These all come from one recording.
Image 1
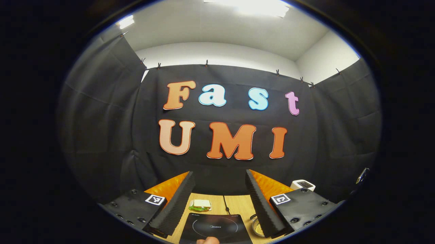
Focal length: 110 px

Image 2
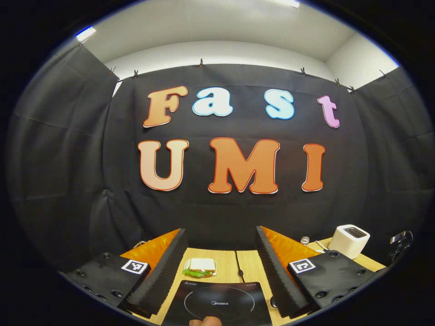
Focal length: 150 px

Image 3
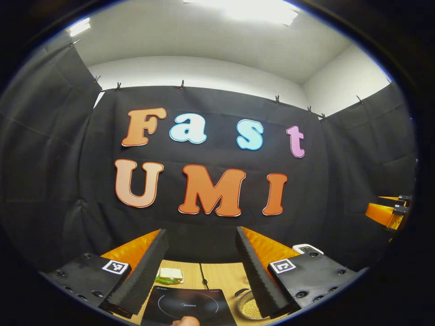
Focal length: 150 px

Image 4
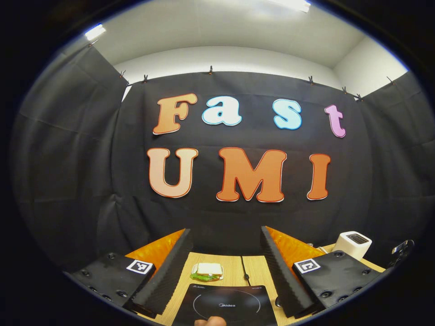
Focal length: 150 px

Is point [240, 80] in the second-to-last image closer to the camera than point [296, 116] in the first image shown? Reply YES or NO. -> NO
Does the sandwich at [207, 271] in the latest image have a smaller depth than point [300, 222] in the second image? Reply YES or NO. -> YES
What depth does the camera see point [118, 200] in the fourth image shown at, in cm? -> about 70.4 centimetres
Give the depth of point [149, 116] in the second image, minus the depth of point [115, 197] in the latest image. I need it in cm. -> 12.8 centimetres
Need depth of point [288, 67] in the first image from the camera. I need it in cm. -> about 159.2 centimetres
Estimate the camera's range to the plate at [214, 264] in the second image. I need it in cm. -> about 47.7 centimetres
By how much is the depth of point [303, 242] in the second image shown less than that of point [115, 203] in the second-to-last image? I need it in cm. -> 30.9 centimetres
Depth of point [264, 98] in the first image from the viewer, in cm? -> about 90.7 centimetres
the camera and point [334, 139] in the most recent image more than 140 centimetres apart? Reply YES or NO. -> NO
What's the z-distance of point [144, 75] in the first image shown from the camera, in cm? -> about 107.2 centimetres
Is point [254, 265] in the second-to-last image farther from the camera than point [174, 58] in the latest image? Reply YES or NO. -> NO
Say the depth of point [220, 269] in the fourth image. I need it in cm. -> about 46.4 centimetres
